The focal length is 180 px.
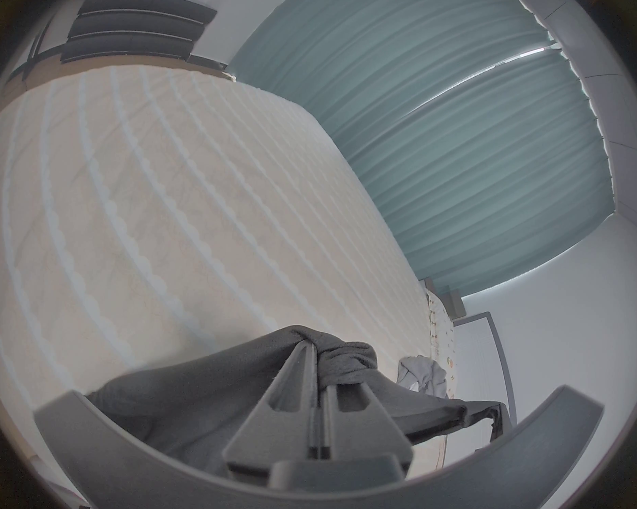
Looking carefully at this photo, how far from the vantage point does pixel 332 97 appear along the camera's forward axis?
1082mm

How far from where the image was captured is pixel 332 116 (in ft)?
3.816

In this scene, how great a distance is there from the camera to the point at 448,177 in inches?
41.56

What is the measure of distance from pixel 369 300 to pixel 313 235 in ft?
0.848

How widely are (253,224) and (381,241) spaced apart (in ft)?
2.292

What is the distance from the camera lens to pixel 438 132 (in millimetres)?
938

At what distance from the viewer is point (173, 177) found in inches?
8.15

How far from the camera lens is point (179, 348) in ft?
0.488

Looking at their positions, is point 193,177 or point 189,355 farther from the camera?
point 193,177

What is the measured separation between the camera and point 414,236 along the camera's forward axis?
138.2 cm

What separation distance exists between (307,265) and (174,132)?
1.215 ft

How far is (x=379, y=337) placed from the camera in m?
0.471

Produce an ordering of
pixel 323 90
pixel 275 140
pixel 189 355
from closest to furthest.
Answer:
1. pixel 189 355
2. pixel 275 140
3. pixel 323 90

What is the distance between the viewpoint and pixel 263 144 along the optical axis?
0.417 meters

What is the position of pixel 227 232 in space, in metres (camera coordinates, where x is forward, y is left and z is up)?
(0.254, 0.140, 0.034)

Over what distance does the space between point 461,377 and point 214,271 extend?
151.9 cm

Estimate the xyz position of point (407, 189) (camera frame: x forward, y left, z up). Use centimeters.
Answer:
(123.2, -69.0, 50.2)

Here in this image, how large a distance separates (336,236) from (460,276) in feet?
5.272

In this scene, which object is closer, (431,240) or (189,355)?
(189,355)

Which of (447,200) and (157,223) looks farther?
(447,200)

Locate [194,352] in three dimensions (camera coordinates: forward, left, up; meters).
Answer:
(0.159, 0.140, -0.111)

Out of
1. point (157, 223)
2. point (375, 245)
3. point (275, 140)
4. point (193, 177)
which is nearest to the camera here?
point (157, 223)

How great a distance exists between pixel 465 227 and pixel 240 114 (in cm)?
161.1
